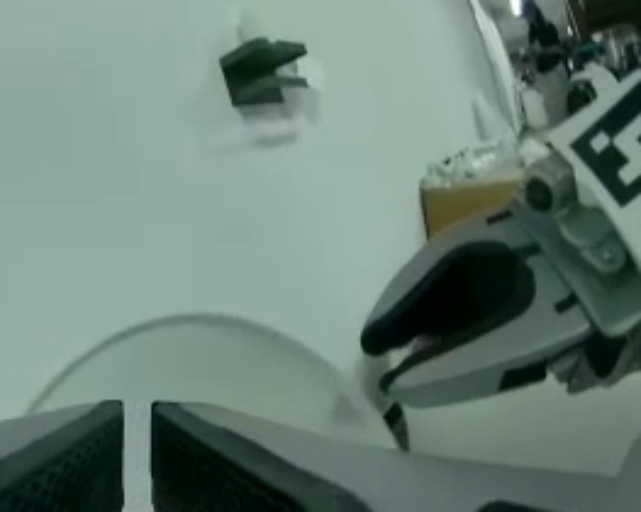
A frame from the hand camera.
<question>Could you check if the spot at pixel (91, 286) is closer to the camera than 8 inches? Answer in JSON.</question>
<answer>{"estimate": false}</answer>
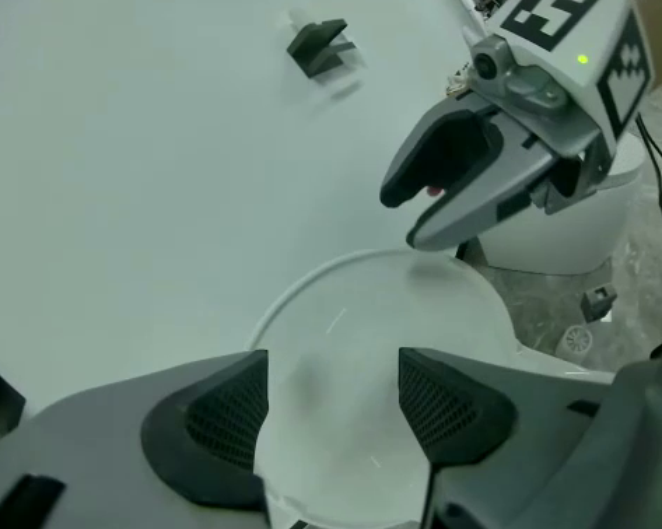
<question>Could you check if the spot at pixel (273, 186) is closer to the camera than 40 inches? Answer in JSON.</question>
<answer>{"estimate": true}</answer>
